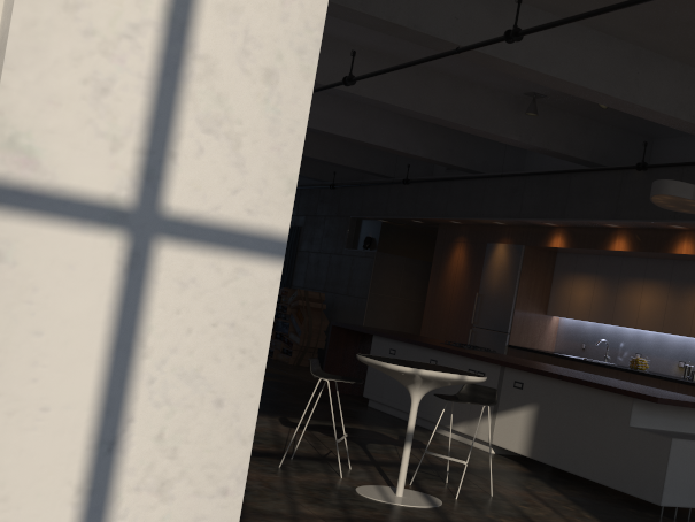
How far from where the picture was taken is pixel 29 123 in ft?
4.46

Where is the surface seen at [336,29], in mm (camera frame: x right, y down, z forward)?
(-102, -2328, 10518)

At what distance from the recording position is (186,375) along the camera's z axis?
1452 mm

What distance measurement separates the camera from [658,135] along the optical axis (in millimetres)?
12419

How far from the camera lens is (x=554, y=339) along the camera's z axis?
46.6ft

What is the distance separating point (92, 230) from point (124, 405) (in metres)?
0.24

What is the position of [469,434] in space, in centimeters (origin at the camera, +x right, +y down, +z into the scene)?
(127, 181, 1054)

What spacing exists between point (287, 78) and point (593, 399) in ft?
25.6

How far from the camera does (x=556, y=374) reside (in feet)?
30.0

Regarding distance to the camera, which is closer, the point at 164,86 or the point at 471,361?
the point at 164,86

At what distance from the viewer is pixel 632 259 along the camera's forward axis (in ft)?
41.6

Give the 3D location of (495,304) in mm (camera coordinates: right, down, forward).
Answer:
(2091, 606, 14265)

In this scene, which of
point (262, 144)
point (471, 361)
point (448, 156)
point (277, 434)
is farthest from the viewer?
point (448, 156)

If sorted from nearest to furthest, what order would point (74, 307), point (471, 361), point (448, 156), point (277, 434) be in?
point (74, 307) < point (277, 434) < point (471, 361) < point (448, 156)

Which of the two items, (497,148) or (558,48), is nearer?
(558,48)

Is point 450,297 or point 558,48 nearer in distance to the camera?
point 558,48

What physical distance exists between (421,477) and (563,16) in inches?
158

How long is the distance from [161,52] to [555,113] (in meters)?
11.1

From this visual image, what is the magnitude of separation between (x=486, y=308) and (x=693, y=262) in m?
3.57

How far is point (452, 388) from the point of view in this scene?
11.0 metres

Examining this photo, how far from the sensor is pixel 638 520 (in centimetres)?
762

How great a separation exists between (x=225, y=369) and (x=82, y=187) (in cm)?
31

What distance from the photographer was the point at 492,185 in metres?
14.1
